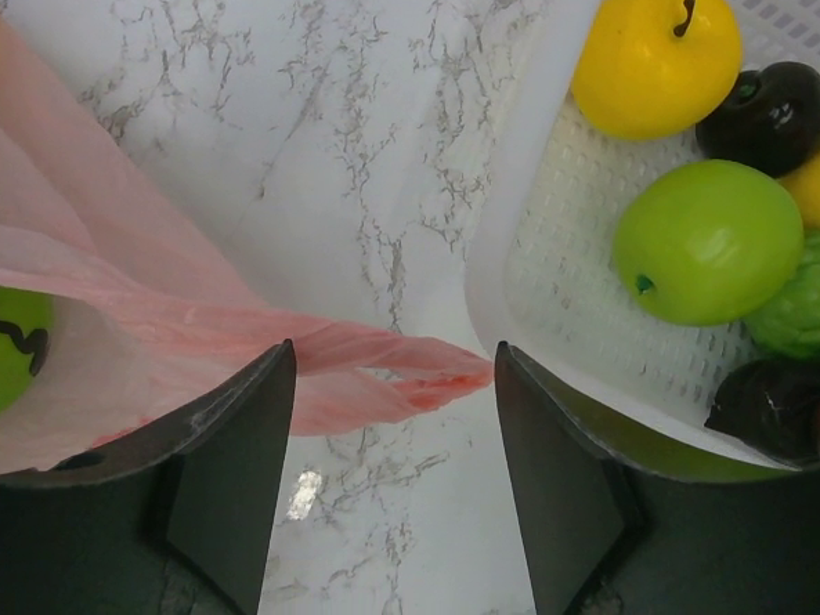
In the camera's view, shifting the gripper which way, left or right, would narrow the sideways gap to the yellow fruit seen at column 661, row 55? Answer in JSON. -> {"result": "right"}
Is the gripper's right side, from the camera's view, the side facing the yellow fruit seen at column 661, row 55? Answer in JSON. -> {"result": "yes"}
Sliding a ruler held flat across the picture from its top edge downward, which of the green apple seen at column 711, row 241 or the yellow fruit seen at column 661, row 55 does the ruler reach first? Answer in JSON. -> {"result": "the yellow fruit"}
